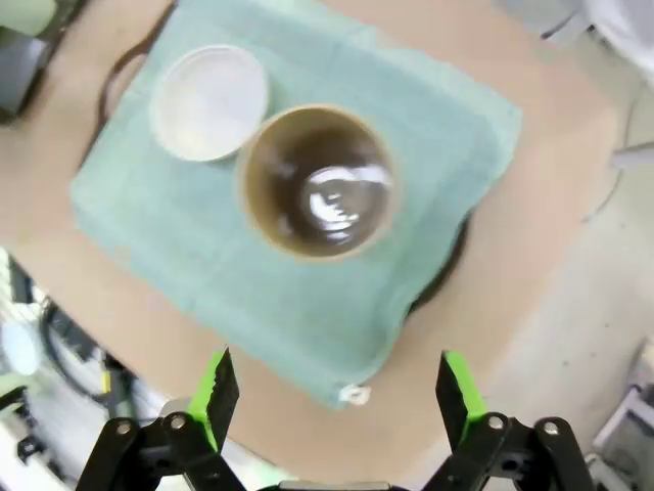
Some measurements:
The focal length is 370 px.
Seen from the camera, pixel (607, 328) lies at a depth of 1.208 m.
Measured point to point, pixel (195, 282) and pixel (475, 341) are 0.296 m apart.
Between pixel (73, 470) and pixel (218, 194), the one more in the foreground is pixel (218, 194).
Of pixel (515, 92) and pixel (39, 255), the more remote from the camera is pixel (39, 255).
Measured in 3D, the distance from pixel (515, 92) to pixel (73, 470) is 1.090 m.
From the look of it, pixel (475, 341) is 0.362 m from the camera.
